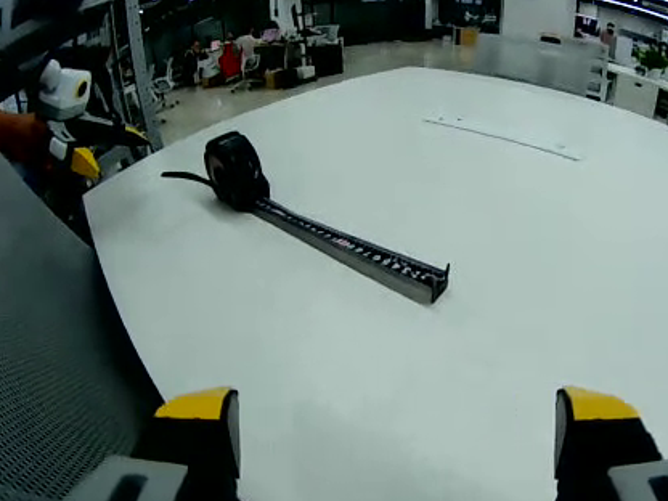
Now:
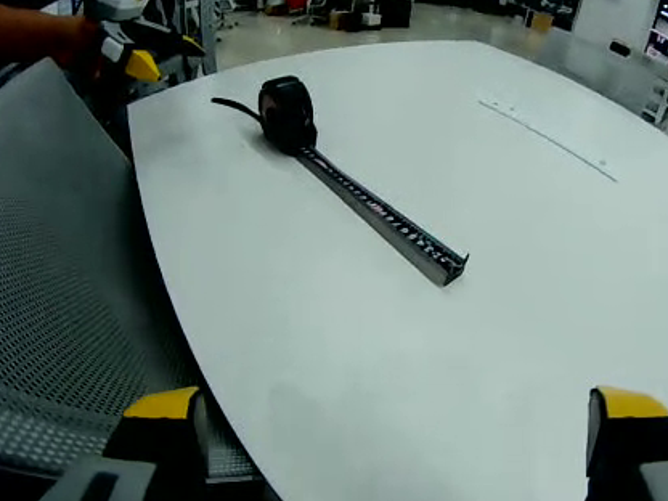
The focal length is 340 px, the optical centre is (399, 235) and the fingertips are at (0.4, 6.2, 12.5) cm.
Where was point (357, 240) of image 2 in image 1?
[331, 278]
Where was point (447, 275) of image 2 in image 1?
[432, 291]
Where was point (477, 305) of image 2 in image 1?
[466, 315]
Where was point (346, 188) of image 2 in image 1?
[308, 231]
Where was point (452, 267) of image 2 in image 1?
[434, 282]
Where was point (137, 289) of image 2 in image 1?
[118, 374]
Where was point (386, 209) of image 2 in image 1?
[353, 242]
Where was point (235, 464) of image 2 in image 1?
out of view
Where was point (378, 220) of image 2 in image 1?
[347, 255]
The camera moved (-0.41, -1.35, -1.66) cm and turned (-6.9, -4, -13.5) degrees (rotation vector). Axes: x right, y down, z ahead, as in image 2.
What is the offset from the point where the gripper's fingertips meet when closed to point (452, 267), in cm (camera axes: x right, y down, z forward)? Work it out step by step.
In image 1: (434, 282)
Lens distortion: small
Without the rotation = (434, 282) rotated by (6.9, 4, 13.5) degrees = (450, 251)
Disparity in y = 251 − 267 = -16 px
Pixels from centre = 251 − 235 = 16 px
Depth = (focal length × move down − pixels from centre × move ahead) ÷ disparity = (340 × (-1.35) − 16 × (-1.66)) ÷ (-16) = (-459 − (-26.56)) ÷ (-16) = -432.44 ÷ (-16) = 27.0 cm
Right of the camera = (x − centre x) × depth ÷ focal length = (452 − 399) × 27.0 ÷ 340 = 4.2 cm
Down from the camera = (y − centre y) × depth ÷ focal length = (267 − 235) × 27.0 ÷ 340 = 2.5 cm
Offset = (right, down, depth) − fingertips = (4.2, 2.5, 27.0) − (0.4, 6.2, 12.5) = (3.8, -3.7, 14.5) cm
If I closed now, would that point be between the fingertips? no
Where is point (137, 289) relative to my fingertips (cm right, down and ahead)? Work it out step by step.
In image 1: (118, 374)
Lens distortion: too large to triangulate
Depth by eye ≈ 23.1 cm
Right of the camera ≈ -23.1 cm
Down from the camera ≈ 4.8 cm
Offset = (right, down, depth) − fingertips = (-23.1, 4.8, 23.1) − (0.4, 6.2, 12.5) = (-23.5, -1.4, 10.6) cm
If I closed now, would that point be between the fingertips? no
